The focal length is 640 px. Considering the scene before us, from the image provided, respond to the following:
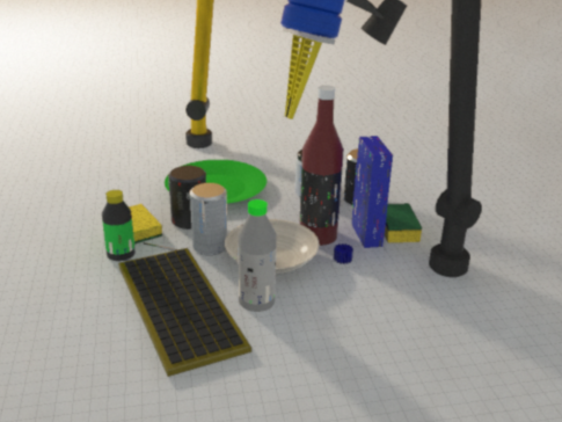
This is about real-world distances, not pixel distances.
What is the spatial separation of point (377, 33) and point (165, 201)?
60.9 cm

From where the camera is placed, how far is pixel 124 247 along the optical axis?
3.793ft

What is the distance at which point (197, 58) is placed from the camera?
1.526m

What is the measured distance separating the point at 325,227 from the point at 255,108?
0.782m

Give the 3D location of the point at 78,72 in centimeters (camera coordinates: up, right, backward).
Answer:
(47.7, -70.0, -218.1)

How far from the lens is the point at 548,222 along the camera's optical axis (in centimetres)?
133.5

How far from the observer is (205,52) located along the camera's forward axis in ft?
4.990

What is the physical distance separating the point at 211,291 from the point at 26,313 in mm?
300

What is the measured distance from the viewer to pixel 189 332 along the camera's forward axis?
3.186ft

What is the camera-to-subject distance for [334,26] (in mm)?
735

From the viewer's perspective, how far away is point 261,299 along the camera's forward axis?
3.398ft

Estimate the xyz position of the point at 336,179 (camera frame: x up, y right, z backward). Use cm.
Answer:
(5.8, 10.1, -117.3)

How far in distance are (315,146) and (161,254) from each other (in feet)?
1.115

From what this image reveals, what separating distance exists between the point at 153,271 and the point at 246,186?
0.392 meters

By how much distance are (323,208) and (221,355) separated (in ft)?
1.228

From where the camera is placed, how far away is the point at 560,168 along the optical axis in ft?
5.150

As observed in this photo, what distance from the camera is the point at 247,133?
1722 mm

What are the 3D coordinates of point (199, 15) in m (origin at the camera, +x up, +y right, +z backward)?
(0.454, -0.189, -1.477)
